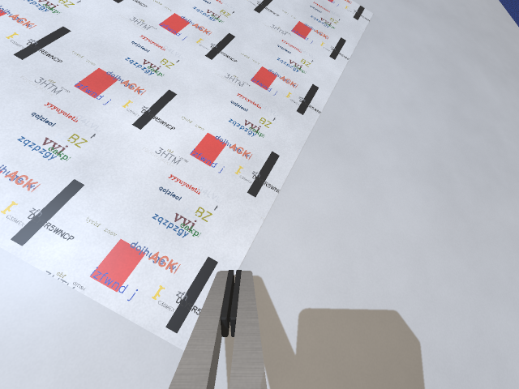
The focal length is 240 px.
I'm trying to aim at the sheet of paper at pixel 156,138 — tell me the sideways and up/down shift. (in m) Count left and up as positive.
Answer:
0.042, 0.051
How much left-right adjustment before the fingers are lined up with the spot at pixel 498,344 (m)? Use signs: + is left.
Answer:
-0.135
In which lateral direction, left or right, does the spot at pixel 44,53 sit relative to the gripper?
Answer:
left
